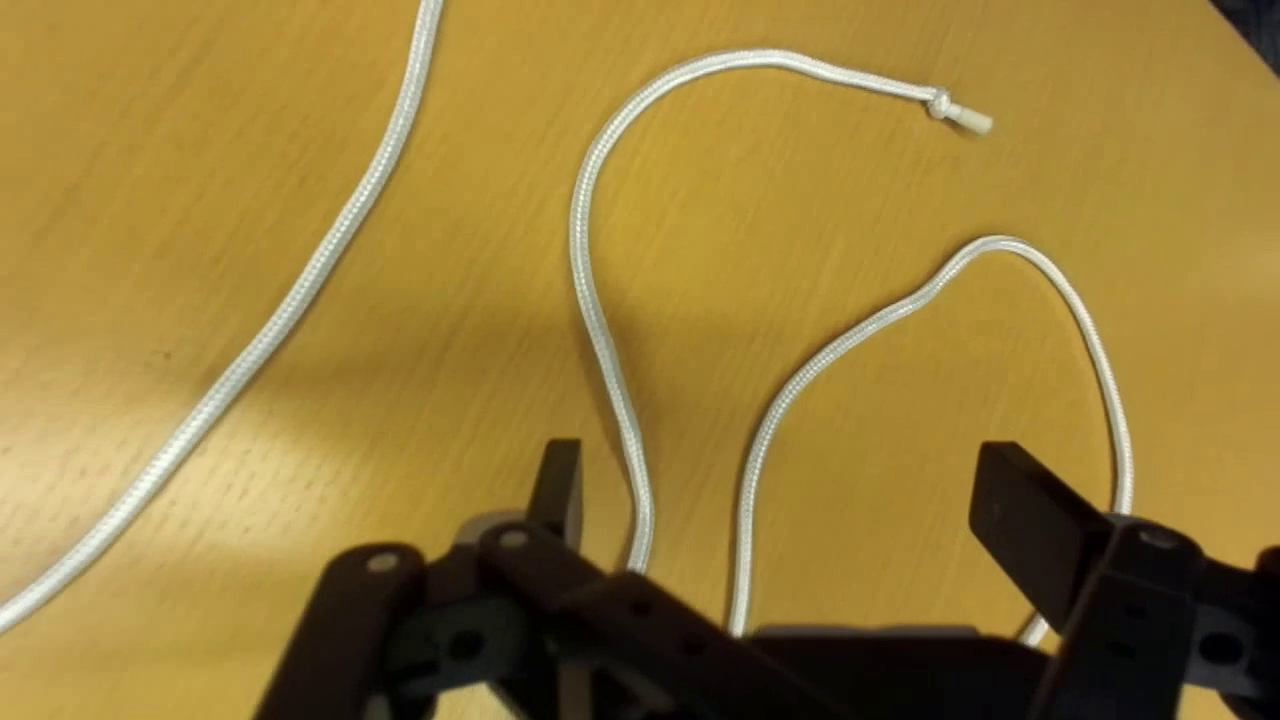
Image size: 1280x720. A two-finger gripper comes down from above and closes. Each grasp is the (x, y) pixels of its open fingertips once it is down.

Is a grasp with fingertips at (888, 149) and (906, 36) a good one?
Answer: Yes

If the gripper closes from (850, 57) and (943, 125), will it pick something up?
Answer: No

